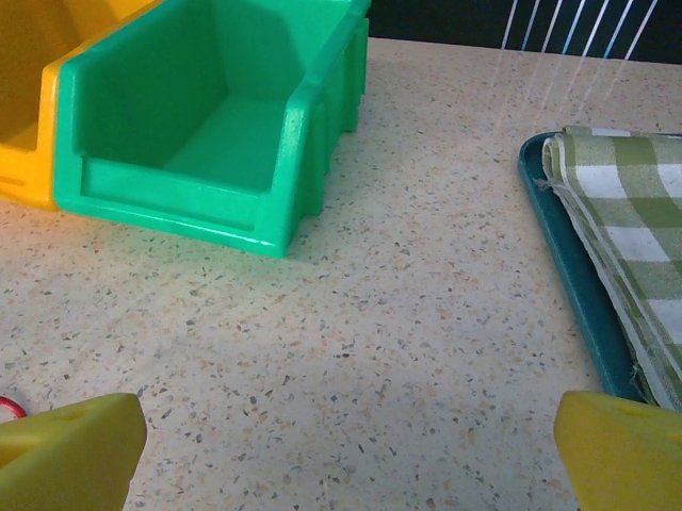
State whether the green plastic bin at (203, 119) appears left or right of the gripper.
Left, judging by the image.
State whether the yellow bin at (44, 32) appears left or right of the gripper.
Should be left.
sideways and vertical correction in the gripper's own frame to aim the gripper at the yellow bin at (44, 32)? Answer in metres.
You'd move 0.218 metres left and 0.088 metres up.
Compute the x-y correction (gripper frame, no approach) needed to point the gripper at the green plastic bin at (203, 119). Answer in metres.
Shift 0.103 metres left and 0.030 metres up.
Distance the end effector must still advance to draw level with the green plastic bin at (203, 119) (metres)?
0.244 metres more.
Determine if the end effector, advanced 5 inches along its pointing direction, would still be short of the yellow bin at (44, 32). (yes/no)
Yes.
